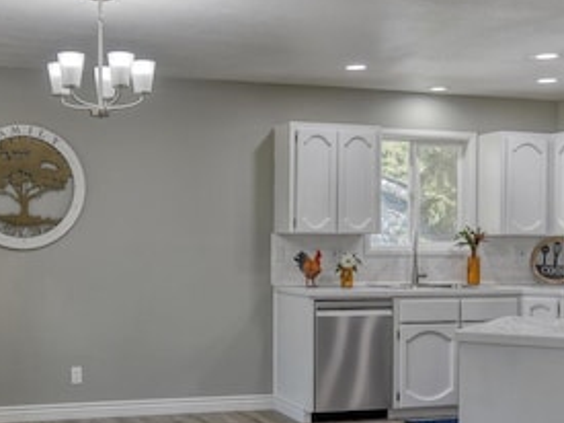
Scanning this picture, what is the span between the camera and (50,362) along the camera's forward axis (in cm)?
635

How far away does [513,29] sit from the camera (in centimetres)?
530

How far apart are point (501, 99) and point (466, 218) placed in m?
1.00

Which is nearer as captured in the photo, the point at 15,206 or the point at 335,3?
the point at 335,3

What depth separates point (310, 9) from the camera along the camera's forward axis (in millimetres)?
4776

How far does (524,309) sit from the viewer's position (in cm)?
709

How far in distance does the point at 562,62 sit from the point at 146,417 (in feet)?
11.8

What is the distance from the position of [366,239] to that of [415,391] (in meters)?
1.22

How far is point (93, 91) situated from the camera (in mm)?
6598

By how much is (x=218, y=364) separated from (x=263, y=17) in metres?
2.87

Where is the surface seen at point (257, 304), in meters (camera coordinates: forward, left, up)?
(6.98, 0.18, -0.68)

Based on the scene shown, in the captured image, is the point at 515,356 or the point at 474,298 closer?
the point at 515,356

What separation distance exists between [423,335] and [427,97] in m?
1.92

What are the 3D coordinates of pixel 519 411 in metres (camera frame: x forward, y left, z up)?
(3.58, -0.87, -0.74)

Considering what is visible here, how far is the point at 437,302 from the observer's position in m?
6.82

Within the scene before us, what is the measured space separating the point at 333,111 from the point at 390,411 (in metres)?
2.25

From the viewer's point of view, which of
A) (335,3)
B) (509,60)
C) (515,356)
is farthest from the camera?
(509,60)

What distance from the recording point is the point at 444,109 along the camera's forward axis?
761 centimetres

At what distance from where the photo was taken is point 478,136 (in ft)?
25.2

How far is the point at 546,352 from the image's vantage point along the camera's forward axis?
11.6 feet

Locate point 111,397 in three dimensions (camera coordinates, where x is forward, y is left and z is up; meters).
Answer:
(6.52, 1.18, -1.29)

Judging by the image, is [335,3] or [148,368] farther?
[148,368]

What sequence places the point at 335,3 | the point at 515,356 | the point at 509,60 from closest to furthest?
the point at 515,356, the point at 335,3, the point at 509,60
